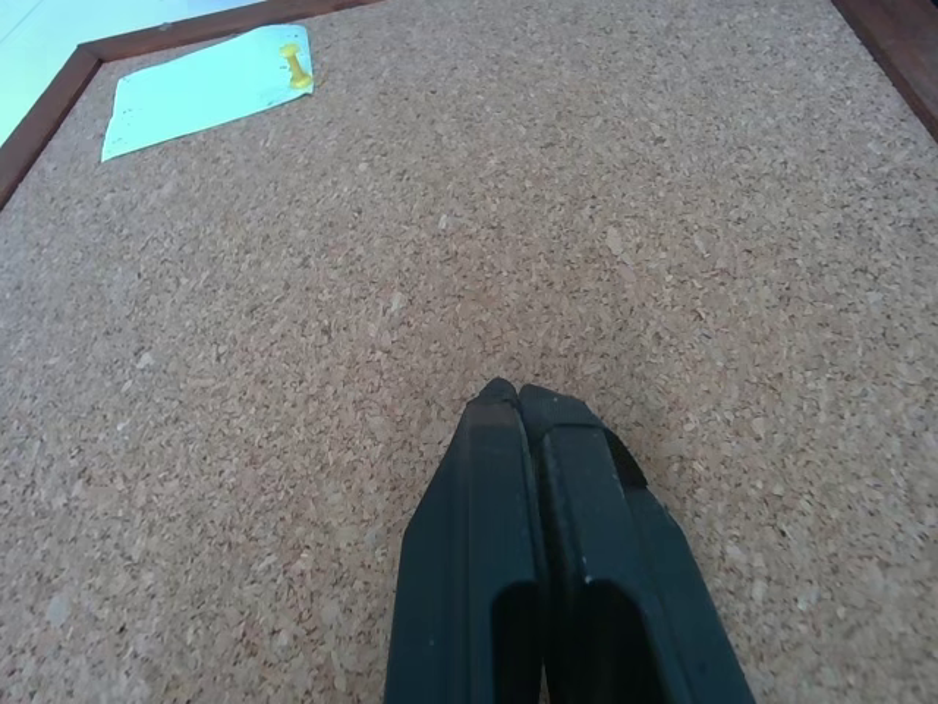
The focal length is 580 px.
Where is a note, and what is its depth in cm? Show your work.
Pixel: (207, 91)
Edges: (110, 119), (309, 53)
Size in the image = √((309 - 110)² + (119 - 53)²) = 210 px
Real size ≈ 7.7 cm
Distance from the camera = focal length × real size / size in the image = 580 × 7.7 / 210 = 21.3 cm
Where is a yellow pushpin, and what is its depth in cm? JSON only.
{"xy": [296, 66], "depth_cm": 20.0}
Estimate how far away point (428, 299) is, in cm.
12.7
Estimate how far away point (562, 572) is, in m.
0.062
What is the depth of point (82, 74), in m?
0.232
